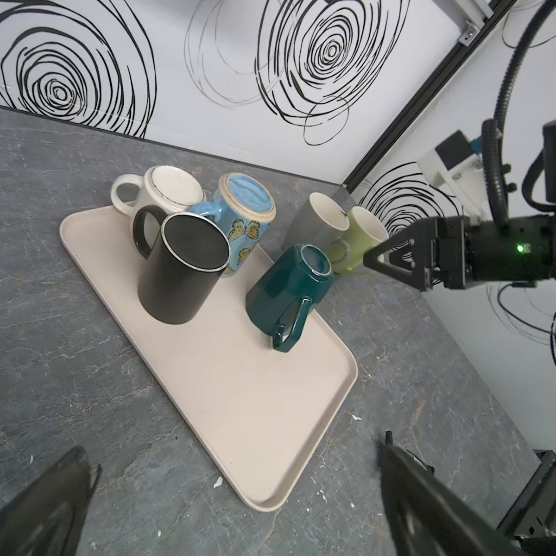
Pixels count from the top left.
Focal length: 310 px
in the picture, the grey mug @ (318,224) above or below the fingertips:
Above.
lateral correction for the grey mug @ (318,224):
Right.
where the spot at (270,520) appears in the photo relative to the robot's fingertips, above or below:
Below.
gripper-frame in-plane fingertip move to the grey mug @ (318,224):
13.5 cm right, then 5.5 cm down.
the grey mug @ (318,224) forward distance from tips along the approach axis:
41.9 cm.
